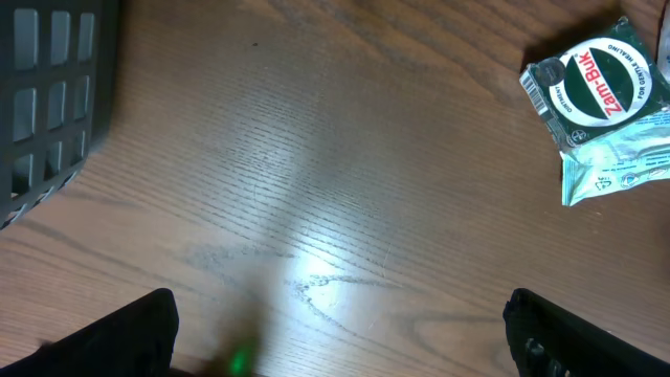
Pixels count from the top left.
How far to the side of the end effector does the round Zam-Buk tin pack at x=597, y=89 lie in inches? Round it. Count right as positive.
7
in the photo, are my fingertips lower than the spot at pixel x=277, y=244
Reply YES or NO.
YES.
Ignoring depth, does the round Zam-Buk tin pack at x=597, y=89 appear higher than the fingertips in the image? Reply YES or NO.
YES.
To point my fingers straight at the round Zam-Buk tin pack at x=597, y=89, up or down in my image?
up
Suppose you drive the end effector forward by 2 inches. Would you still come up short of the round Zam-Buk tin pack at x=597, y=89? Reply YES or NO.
YES.
